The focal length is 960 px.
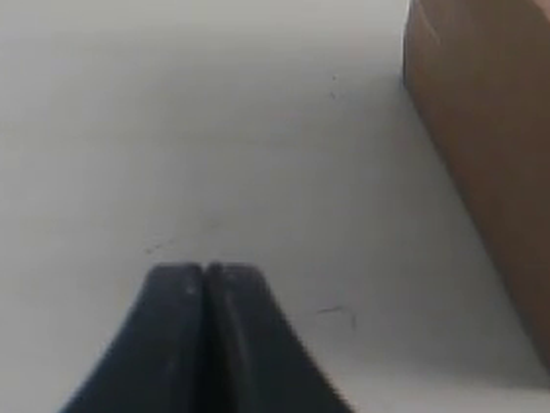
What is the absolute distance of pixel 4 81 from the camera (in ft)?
1.49

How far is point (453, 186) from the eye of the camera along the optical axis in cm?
42.5

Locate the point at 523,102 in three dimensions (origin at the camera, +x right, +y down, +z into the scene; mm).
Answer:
(89, -38, 352)

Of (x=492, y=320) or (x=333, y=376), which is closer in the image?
(x=333, y=376)

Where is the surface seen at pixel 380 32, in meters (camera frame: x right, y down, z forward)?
(0.058, -0.094, 0.520)

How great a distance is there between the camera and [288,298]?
0.37 metres

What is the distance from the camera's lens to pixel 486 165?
389 millimetres

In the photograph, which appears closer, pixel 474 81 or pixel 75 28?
pixel 474 81

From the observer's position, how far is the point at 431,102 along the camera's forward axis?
0.44 metres

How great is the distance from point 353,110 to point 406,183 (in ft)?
0.18

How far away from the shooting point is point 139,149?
0.42 m

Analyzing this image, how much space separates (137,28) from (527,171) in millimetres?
236

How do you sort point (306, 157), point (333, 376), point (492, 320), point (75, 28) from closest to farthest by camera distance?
point (333, 376), point (492, 320), point (306, 157), point (75, 28)

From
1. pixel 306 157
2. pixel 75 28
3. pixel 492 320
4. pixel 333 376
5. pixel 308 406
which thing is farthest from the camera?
pixel 75 28

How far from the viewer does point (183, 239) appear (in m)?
0.39

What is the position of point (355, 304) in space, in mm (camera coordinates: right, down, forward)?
(29, 36, 368)

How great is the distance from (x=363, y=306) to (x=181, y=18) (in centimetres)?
21.7

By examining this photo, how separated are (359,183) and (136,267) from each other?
4.24 inches

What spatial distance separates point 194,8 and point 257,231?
7.15 inches

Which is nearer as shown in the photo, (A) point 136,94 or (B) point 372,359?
(B) point 372,359

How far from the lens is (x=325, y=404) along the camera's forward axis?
0.289 feet

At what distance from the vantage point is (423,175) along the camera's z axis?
0.43 meters

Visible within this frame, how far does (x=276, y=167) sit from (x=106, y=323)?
0.371ft
